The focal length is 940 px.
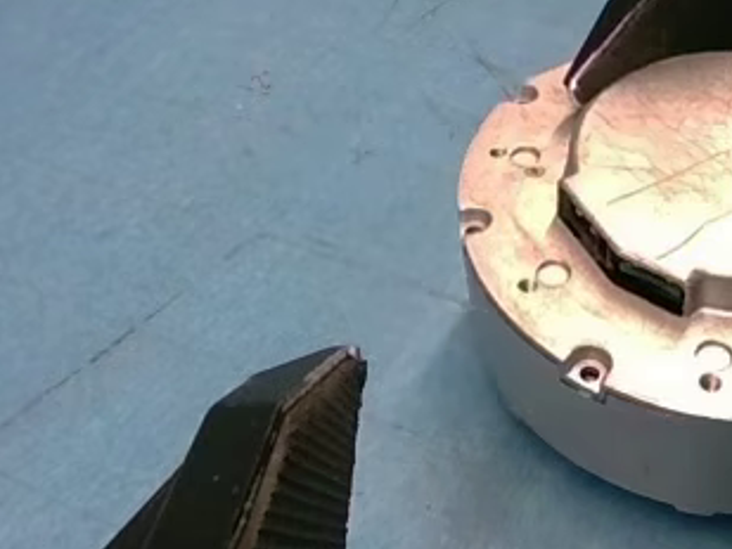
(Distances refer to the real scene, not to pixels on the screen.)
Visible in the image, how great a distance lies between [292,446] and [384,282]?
112mm

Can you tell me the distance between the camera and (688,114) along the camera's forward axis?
0.148m

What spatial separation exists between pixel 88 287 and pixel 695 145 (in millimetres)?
129

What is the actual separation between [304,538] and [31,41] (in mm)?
244

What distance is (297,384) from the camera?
0.309 ft

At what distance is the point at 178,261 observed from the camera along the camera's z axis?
208 mm

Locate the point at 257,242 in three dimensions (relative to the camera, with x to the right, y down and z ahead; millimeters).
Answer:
(-23, -7, 209)

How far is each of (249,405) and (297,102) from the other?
16.7 centimetres

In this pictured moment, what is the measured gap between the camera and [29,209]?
22.9 centimetres

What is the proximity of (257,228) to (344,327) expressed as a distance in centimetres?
3.8

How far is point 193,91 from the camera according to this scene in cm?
25.7

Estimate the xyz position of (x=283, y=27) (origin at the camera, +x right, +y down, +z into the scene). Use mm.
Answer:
(-23, -72, 276)

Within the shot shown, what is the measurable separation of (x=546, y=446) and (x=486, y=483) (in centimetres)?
1.3

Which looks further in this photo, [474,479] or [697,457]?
[474,479]

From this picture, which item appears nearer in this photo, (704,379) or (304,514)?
(304,514)

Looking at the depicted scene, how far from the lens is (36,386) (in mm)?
188

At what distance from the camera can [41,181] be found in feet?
0.774

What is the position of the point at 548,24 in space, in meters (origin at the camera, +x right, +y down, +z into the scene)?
(0.052, -0.071, 0.258)

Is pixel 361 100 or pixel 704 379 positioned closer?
pixel 704 379

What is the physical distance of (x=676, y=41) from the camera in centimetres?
15.6

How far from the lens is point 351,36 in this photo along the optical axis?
0.267 m

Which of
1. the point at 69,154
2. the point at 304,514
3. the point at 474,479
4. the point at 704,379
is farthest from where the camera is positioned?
the point at 69,154

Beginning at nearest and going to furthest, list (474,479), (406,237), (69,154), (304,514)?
(304,514) < (474,479) < (406,237) < (69,154)
